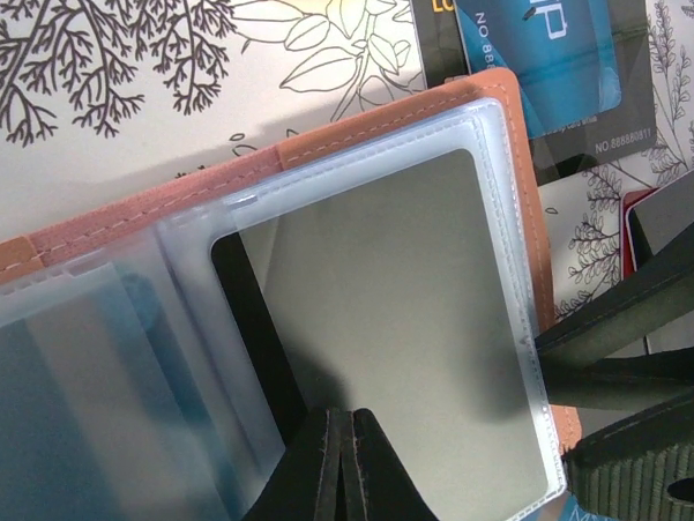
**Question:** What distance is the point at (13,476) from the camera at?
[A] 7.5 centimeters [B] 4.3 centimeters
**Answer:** A

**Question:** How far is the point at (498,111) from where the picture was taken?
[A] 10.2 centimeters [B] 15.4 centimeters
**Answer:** A

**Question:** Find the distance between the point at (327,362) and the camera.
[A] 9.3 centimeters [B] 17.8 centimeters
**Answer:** A

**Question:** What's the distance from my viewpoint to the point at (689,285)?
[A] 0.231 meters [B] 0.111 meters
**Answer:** B

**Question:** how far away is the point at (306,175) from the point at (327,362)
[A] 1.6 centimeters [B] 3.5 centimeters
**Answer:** B

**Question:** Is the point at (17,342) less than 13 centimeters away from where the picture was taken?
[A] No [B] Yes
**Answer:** B

